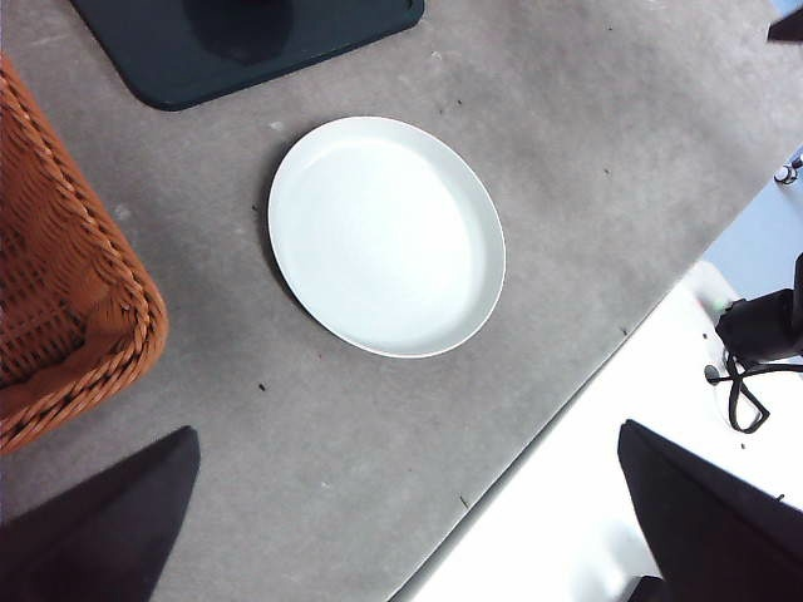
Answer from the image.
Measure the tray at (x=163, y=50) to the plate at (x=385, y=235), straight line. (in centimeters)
Around 19.3 centimeters.
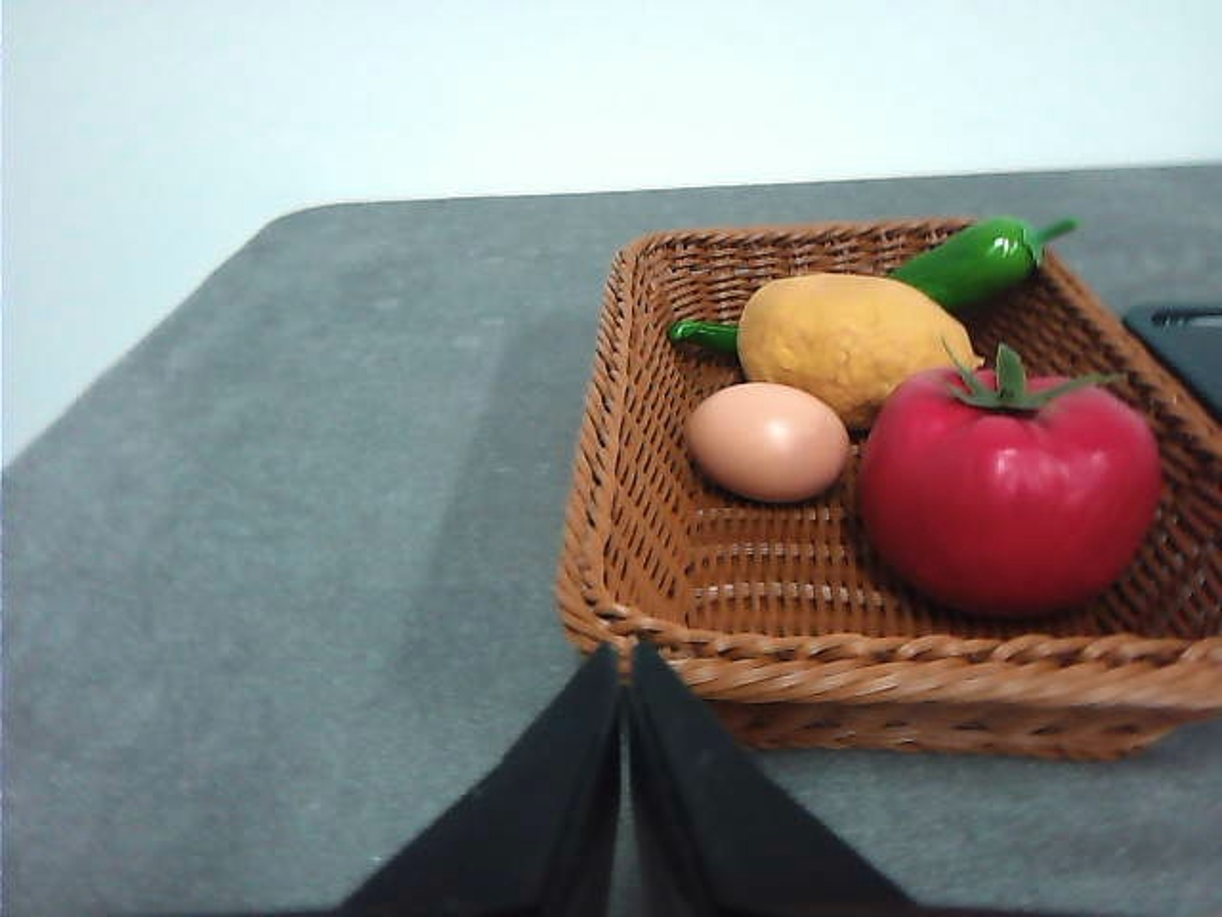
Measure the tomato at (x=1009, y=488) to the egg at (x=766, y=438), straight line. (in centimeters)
Around 9.1 centimeters.
